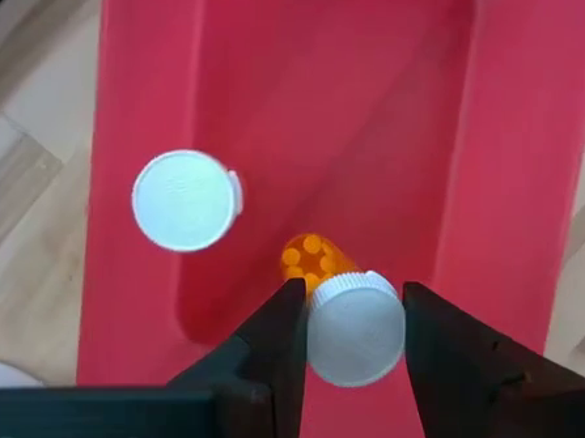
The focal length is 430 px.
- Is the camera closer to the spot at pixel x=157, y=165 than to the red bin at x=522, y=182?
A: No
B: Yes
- B: Yes
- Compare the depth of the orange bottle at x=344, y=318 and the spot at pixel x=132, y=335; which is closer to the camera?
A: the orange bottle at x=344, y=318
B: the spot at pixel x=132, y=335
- A: the orange bottle at x=344, y=318
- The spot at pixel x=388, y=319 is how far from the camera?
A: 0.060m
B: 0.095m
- B: 0.095m
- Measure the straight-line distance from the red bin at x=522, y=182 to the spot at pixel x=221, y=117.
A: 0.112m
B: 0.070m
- A: 0.112m
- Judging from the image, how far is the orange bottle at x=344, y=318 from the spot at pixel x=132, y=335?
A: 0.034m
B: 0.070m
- B: 0.070m
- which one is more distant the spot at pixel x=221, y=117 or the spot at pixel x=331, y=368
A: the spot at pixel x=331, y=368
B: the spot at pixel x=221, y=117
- B: the spot at pixel x=221, y=117
